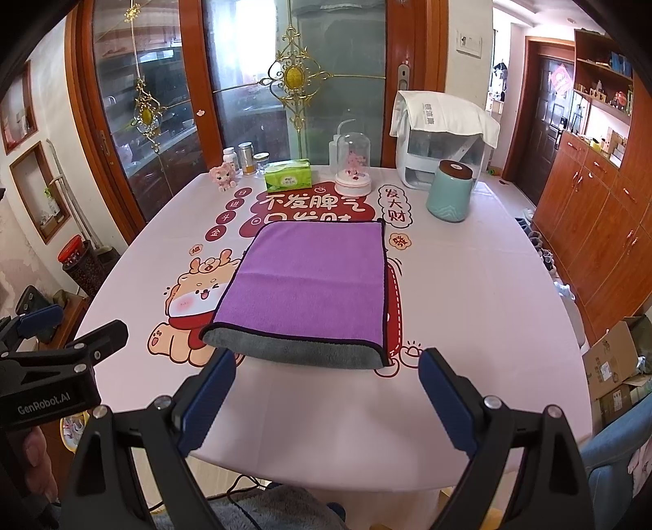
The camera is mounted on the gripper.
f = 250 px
Q: Please give distance of the surface at 243,233 from the surface at 452,319. Measure in centimeters.
A: 48.5 centimetres
Q: From where the camera stands, is the surface at 452,319 or the surface at 503,244 closer?
A: The surface at 452,319
Q: Measure how much further back the surface at 243,233 is relative to the surface at 334,489. Measure in centimeters.
A: 33.5 centimetres
Q: Camera distance of the surface at 364,147, in centimeters?
A: 57.2 centimetres
Q: Measure how far the surface at 503,244 and the surface at 155,372 are from each other. Measure in centimeters.
A: 80.9 centimetres
Q: I want to know how far the surface at 364,147 is from the surface at 334,489. Measure in centimeters.
A: 70.0 centimetres
Q: depth from camera for the surface at 140,168
Measure in centimeters.
A: 90.8 centimetres
Q: What is the depth value of the surface at 155,372, in centimeters?
A: 33.1 centimetres
